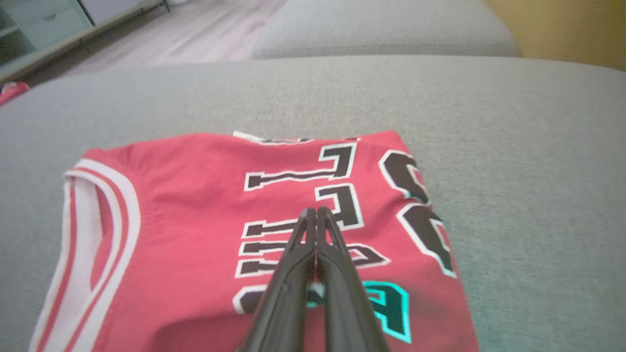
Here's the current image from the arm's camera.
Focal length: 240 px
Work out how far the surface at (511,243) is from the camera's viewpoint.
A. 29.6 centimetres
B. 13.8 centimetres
B.
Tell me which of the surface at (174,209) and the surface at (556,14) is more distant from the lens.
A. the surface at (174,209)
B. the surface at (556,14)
B.
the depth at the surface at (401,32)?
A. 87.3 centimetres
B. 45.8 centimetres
B.
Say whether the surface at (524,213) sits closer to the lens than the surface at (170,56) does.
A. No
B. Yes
B.
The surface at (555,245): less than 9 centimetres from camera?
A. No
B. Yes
A.
